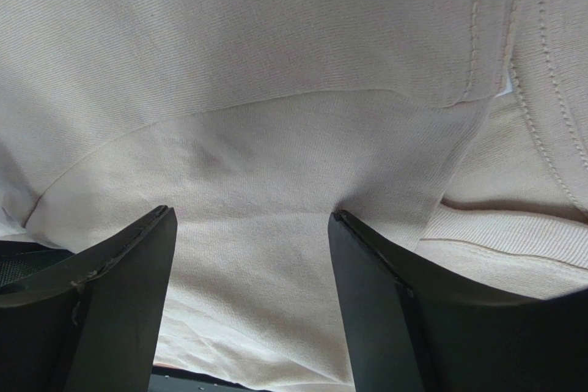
Where along the depth axis is the cloth at (255,90), counting from the camera? (Unit: cm) No need to be exact.
Answer: 12cm
